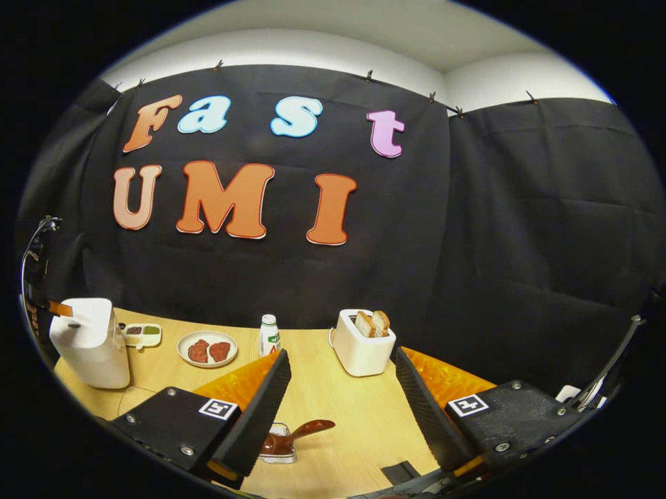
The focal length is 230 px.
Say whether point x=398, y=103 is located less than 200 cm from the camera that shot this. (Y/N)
Y
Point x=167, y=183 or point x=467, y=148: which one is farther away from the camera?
point x=467, y=148
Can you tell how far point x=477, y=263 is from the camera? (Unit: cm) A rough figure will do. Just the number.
72
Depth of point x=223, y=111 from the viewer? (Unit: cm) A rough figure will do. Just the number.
63
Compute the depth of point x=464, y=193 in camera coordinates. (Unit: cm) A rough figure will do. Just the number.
81
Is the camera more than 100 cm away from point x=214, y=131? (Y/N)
N
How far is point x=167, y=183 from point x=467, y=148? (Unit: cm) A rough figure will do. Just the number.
129
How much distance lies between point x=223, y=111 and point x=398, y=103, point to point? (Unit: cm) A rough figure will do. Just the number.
77
